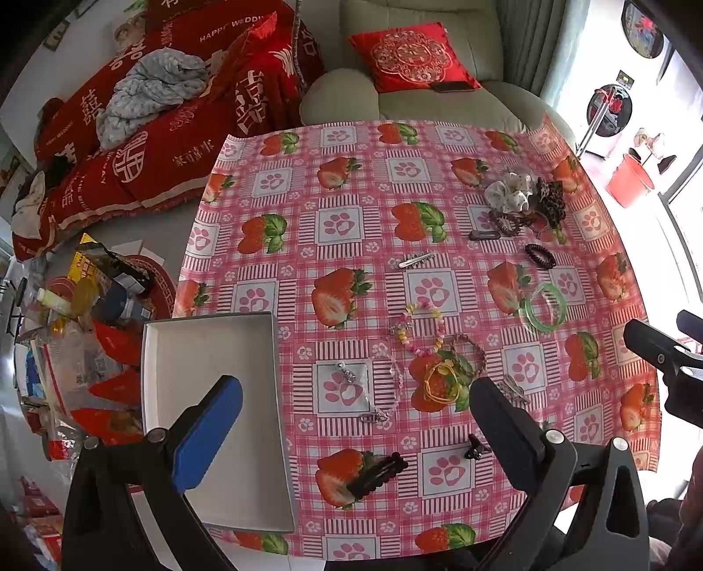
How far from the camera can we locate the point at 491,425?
8.4 cm

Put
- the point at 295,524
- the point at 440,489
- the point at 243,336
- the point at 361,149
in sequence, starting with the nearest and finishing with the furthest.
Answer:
1. the point at 295,524
2. the point at 440,489
3. the point at 243,336
4. the point at 361,149

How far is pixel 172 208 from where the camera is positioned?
115.0 cm

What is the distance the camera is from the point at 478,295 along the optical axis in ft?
1.20

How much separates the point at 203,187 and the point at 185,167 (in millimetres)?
147

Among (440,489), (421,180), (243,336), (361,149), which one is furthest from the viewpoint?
(361,149)

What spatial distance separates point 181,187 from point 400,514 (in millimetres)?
1426

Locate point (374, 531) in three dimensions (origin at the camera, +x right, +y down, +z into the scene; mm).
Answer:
(26, 303, 258)

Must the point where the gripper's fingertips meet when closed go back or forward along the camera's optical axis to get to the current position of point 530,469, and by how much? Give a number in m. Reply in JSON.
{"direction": "back", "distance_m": 0.074}

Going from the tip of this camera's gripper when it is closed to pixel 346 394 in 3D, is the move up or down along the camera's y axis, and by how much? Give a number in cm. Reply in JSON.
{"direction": "down", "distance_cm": 8.4}

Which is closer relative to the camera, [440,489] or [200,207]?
[440,489]

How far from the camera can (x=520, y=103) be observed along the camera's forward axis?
688 mm

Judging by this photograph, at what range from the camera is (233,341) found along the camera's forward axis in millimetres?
350

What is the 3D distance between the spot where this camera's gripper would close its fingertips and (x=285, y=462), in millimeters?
234

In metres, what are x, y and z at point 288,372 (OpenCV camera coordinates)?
(-0.087, 0.096, 0.343)

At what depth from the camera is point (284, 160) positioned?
1.607ft

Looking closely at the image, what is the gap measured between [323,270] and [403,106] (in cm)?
69.2

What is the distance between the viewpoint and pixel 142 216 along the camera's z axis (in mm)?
1158

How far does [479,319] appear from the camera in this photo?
1.155 feet

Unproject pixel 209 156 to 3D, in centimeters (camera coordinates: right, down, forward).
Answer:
(-61.1, -60.6, 91.1)

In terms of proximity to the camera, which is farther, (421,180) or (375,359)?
(421,180)

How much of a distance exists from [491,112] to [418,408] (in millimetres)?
919

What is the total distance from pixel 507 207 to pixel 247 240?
0.45m

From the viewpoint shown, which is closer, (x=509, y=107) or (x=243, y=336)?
(x=243, y=336)

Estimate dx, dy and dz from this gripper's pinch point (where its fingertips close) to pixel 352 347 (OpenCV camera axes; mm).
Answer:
(-2, 27, 219)

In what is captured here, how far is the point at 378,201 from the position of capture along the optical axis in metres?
0.43

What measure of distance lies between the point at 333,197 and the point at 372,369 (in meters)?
0.29
